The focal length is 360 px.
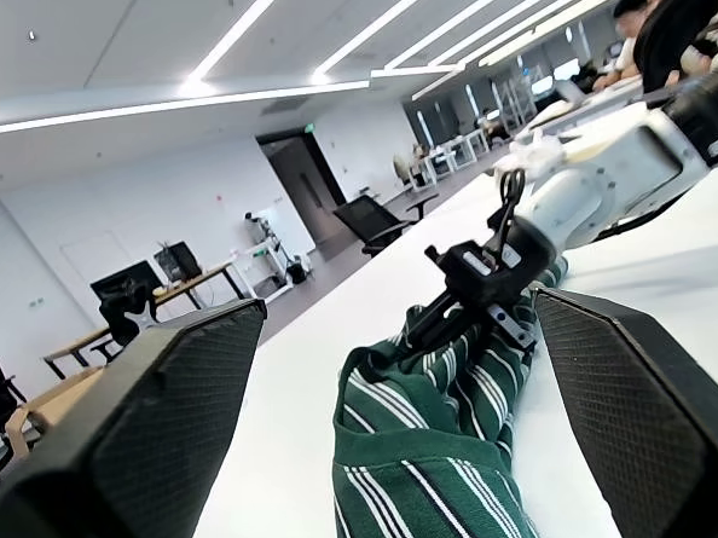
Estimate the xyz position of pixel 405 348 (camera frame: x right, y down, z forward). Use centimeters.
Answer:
(4.0, 6.9, 30.9)

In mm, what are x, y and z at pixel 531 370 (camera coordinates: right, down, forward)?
(135, 80, 277)

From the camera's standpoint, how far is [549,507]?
17.8cm

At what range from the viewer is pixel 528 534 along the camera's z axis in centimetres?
16.3

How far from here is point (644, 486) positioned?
5.6 centimetres

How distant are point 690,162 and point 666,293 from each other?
10.2 cm

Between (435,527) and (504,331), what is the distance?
0.525ft

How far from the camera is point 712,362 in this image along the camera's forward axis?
0.21 meters

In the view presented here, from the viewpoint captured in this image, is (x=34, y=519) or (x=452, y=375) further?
(x=452, y=375)

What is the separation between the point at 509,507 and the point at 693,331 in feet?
0.61

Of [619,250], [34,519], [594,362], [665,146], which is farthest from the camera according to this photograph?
[619,250]

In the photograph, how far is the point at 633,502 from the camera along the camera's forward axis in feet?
0.19

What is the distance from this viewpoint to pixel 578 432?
0.251 ft

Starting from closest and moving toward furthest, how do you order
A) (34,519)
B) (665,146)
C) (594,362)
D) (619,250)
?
(34,519), (594,362), (665,146), (619,250)

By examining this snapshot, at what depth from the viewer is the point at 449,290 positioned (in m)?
0.30

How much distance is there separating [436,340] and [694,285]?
21.1cm

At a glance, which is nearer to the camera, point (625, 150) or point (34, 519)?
point (34, 519)

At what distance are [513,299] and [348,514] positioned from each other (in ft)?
0.64

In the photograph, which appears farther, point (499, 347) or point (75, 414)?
point (499, 347)

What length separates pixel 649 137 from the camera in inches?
10.83

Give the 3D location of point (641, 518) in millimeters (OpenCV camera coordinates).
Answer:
(47, 42, 56)

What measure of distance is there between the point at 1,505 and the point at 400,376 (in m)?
0.26

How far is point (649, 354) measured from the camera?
0.190ft
